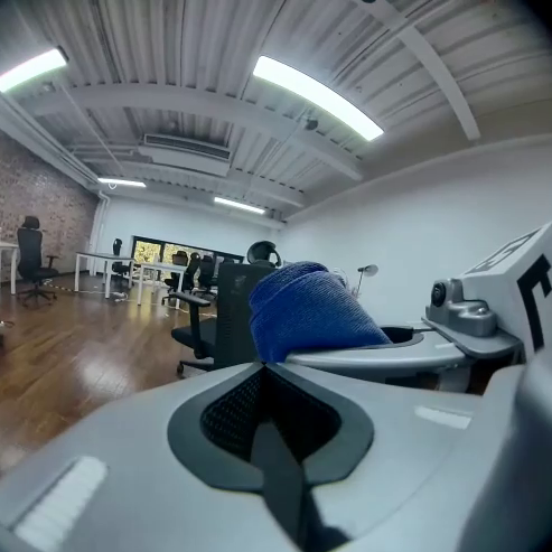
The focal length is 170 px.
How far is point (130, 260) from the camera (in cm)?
336.6
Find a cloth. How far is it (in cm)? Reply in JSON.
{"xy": [307, 314], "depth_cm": 10.6}
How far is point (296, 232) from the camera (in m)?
4.170
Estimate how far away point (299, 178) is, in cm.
316.2
